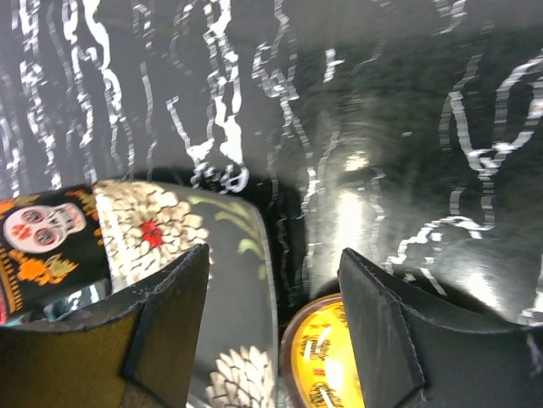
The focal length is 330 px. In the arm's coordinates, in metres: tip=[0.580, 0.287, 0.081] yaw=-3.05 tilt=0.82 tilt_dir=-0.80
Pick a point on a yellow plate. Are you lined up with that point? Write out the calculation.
Yellow plate: pixel (317, 357)
Spot straight below the gripper: (331, 216)
Offset right in the picture ~ -0.008 m
Offset up in the picture ~ -0.104 m
Picture right, in the arm's axes = (cos(yaw), sin(yaw)) = (cos(-3.05), sin(-3.05)) = (-0.996, -0.091)
Picture up, in the arm's axes = (-sin(yaw), cos(yaw)) = (0.091, -0.996)
Move = offset right * picture right + offset up * picture up = -0.008 * (-0.996, -0.091) + (-0.104) * (0.091, -0.996) = (-0.001, 0.104) m
Goal = tip + move = (0.580, 0.287) + (-0.001, 0.104) = (0.579, 0.391) m
Length of the move = sqrt((-0.001)**2 + 0.104**2) = 0.104 m
Lined up (within 0.02 m)? 0.104 >= 0.02, so no
